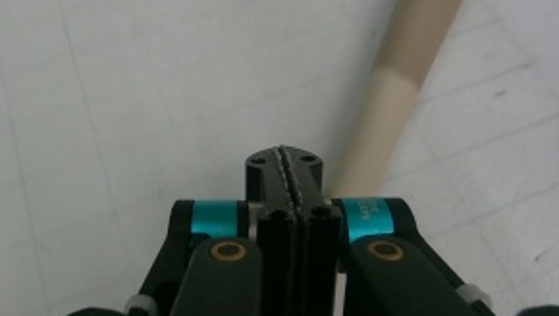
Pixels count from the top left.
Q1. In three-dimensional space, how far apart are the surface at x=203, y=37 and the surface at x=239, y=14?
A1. Around 1.6 centimetres.

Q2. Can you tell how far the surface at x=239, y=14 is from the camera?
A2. Roughly 14.9 centimetres.

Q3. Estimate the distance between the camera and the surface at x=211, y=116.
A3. Looks like 13.1 centimetres.

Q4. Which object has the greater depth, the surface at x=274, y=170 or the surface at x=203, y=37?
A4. Probably the surface at x=203, y=37.

